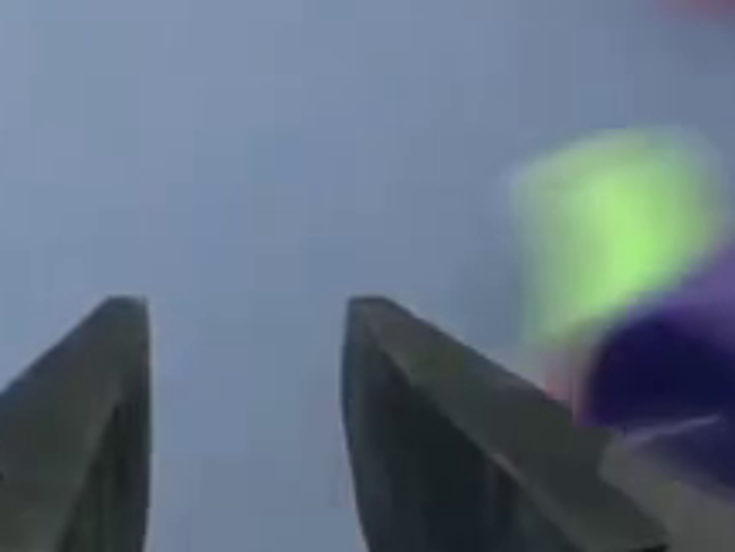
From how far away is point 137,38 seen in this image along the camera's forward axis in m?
0.407

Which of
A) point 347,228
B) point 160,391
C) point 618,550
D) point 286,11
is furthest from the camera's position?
point 286,11

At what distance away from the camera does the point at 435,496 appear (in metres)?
0.085

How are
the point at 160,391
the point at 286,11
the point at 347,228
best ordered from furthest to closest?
the point at 286,11 > the point at 347,228 > the point at 160,391

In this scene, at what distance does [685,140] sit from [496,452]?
1.172 feet

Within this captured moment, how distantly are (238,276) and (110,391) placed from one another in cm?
27.7

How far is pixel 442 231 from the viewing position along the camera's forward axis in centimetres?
37.7

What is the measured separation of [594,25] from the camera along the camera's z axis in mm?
441

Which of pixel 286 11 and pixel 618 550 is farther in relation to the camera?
pixel 286 11

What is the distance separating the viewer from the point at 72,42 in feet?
1.319

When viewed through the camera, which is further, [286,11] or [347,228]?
[286,11]

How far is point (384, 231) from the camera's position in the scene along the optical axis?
14.72 inches

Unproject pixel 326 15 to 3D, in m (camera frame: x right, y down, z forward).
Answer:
(-0.016, -0.102, 0.426)

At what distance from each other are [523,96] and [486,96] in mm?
14

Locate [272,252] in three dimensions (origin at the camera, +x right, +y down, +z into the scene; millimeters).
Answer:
(-32, -8, 364)

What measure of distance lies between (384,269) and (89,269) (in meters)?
0.096

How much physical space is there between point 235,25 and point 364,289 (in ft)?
0.411

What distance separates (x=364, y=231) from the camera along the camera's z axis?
373 mm

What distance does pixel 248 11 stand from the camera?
0.422 metres

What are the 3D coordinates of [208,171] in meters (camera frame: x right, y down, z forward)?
(-0.056, -0.037, 0.379)

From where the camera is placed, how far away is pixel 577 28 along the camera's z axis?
0.439 meters

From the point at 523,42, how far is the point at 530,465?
373 millimetres
